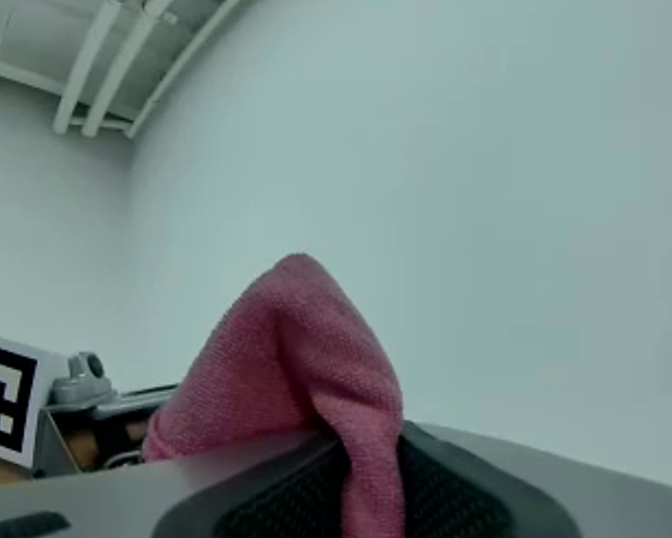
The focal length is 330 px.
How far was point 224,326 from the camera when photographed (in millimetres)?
107

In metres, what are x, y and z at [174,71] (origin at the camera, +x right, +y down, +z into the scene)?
(-0.840, -0.987, 1.460)

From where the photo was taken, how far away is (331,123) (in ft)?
2.579

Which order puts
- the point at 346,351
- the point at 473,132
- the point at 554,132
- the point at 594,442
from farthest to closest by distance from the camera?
1. the point at 473,132
2. the point at 554,132
3. the point at 594,442
4. the point at 346,351

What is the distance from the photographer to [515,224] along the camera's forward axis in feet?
1.595

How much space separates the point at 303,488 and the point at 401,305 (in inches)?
21.66

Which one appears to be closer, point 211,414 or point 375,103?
point 211,414

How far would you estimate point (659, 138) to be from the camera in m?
0.340

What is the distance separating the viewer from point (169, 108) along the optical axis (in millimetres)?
1579

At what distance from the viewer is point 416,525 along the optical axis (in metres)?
0.082

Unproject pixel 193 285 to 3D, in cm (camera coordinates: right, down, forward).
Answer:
(-50.3, 5.9, 114.0)

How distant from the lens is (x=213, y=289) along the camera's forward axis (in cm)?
104.9

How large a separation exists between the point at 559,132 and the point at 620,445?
50.0 centimetres

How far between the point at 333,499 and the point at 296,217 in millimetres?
768

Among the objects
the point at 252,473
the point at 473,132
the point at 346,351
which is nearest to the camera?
the point at 252,473

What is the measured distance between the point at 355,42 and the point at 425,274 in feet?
2.130

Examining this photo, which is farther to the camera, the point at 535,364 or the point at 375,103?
the point at 375,103

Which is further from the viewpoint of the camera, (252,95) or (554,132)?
(252,95)

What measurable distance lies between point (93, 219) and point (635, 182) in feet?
7.207

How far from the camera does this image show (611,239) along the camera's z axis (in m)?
0.387

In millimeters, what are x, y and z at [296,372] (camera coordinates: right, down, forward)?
(-13, 33, 104)

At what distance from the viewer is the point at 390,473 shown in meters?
0.088

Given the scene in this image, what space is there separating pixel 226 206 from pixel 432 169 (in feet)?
2.313
